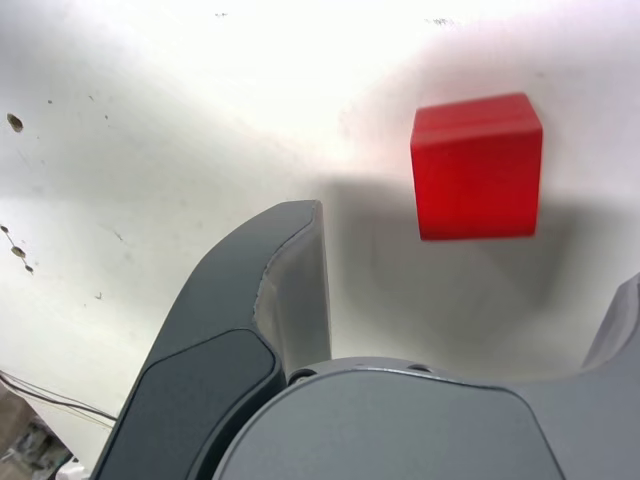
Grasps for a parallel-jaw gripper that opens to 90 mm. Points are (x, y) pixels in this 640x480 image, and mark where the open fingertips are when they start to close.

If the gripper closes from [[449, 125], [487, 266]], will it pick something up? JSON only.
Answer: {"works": false, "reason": "finger_hits_object"}

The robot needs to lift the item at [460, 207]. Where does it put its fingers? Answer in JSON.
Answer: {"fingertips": [[391, 166], [560, 147]]}

